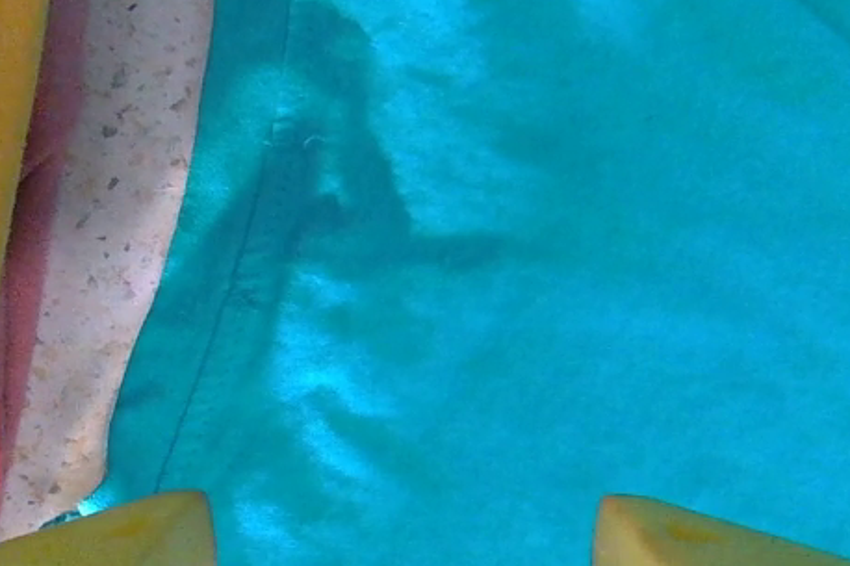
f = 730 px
Question: If the image were rotated 180 degrees, which side would the cloth near [587, 180] be on, left or right?
Answer: left

Question: If air were blown at the cloth near [587, 180] from the outside inward toward the photo's middle, which way would the cloth near [587, 180] be pushed, right or left?
Answer: left

